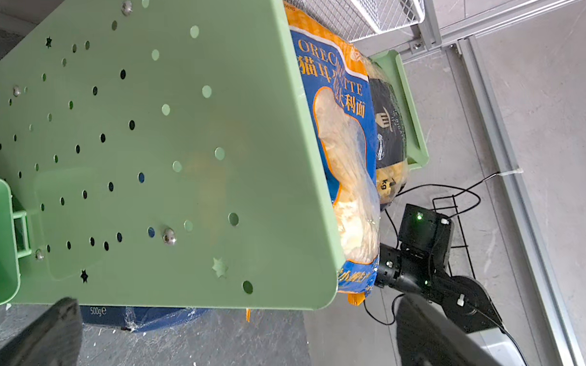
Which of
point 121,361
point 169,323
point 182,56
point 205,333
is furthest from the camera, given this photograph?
point 205,333

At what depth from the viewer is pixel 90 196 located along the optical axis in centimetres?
20.3

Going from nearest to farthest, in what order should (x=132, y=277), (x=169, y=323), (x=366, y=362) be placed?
(x=132, y=277) < (x=169, y=323) < (x=366, y=362)

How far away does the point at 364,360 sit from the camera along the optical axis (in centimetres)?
85.8

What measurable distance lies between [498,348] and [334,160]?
15.77 inches

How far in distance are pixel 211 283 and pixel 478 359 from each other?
4.46 inches

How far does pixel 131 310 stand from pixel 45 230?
0.296ft

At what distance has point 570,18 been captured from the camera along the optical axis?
2.136ft

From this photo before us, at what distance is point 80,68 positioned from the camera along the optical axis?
196mm

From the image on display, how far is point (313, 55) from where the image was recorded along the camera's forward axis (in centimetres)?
23.8

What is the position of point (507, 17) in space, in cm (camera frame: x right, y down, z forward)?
(41.4, -30.9, 67.3)

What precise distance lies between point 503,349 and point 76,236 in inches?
20.11

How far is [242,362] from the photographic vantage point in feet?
2.043

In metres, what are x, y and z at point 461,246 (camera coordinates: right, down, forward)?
(0.337, 0.114, 0.757)

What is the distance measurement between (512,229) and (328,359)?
0.500 m

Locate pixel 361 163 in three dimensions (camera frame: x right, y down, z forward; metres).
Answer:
(0.052, -0.017, 0.269)

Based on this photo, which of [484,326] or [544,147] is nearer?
[484,326]

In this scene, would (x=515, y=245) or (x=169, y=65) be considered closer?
(x=169, y=65)

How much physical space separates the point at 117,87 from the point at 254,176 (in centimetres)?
11.0

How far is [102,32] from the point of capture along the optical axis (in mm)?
183

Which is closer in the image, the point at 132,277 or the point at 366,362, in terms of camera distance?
the point at 132,277

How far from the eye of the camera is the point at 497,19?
67.8 centimetres

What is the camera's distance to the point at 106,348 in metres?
0.397
